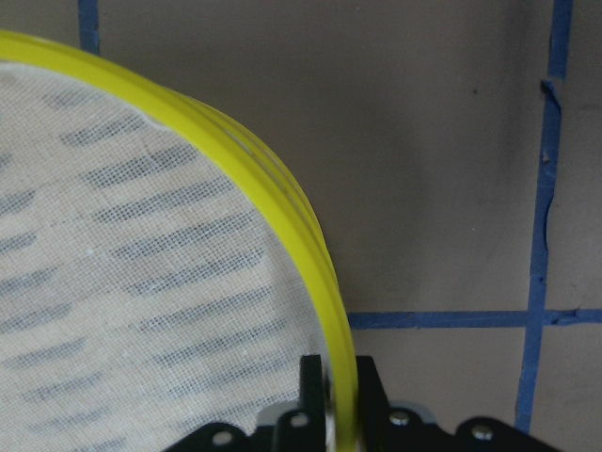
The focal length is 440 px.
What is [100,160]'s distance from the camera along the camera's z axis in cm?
15.0

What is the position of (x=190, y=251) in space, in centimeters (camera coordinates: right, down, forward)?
(-4.0, 0.9, 15.8)

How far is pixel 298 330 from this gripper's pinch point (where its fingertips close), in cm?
2.4

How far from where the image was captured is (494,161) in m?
0.234

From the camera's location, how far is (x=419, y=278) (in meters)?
0.244

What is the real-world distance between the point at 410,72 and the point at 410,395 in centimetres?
18.2

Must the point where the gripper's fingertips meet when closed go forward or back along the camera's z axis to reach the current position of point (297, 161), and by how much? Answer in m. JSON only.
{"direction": "forward", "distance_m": 0.071}

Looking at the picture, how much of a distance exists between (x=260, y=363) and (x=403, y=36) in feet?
0.565

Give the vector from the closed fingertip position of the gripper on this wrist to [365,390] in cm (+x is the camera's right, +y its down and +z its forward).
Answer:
(0.7, -0.9, -2.9)

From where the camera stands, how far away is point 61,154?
0.149 metres

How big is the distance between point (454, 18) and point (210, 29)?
123 mm

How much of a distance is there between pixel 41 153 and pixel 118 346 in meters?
0.074

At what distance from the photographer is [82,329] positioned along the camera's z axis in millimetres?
162

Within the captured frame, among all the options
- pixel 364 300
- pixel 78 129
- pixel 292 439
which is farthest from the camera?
pixel 364 300

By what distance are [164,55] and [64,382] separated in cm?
15.7

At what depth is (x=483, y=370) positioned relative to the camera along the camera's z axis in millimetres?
255

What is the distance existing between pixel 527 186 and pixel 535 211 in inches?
0.58

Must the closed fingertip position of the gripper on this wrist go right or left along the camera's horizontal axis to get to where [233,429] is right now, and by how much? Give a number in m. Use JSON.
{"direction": "left", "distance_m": 0.029}

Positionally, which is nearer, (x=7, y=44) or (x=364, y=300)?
(x=7, y=44)

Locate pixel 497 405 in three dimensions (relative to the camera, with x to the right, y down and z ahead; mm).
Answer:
(115, 106, 259)

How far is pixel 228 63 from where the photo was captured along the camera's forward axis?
0.222 metres

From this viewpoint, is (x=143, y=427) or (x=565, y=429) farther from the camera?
(x=565, y=429)

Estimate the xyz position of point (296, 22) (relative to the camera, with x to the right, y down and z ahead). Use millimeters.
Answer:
(-3, -102, 219)

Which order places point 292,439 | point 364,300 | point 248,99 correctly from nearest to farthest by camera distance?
1. point 292,439
2. point 248,99
3. point 364,300

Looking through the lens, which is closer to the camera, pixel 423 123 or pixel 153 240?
pixel 153 240

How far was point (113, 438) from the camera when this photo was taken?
0.549 ft

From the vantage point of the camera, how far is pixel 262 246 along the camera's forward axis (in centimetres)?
15.6
